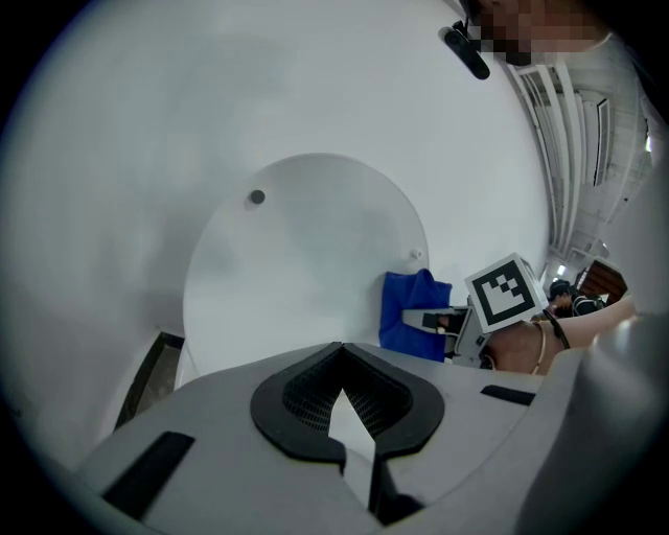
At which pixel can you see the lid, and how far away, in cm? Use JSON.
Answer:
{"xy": [304, 260], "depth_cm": 21.3}

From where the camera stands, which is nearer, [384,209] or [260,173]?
[260,173]

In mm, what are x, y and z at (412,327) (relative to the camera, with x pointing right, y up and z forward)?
(114, -94, 221)

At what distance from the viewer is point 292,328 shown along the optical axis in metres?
0.236

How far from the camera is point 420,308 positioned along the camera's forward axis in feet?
0.715

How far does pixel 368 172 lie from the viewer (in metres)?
0.205

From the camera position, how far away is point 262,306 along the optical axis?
205 mm

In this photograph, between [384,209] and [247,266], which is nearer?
[247,266]

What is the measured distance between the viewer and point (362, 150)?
1.454 feet

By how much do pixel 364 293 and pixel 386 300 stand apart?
40 mm

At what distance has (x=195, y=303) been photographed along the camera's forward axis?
15.5cm

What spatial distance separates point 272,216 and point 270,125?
1.295 feet

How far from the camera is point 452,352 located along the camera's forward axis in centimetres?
17.7

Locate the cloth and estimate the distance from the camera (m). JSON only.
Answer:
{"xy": [395, 298], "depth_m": 0.253}

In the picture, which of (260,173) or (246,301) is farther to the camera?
(246,301)

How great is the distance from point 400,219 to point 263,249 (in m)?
0.209

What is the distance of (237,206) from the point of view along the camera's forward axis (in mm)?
156

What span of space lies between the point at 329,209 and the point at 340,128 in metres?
0.403

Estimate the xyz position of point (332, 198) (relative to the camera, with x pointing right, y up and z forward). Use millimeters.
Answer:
(-7, 91, 199)
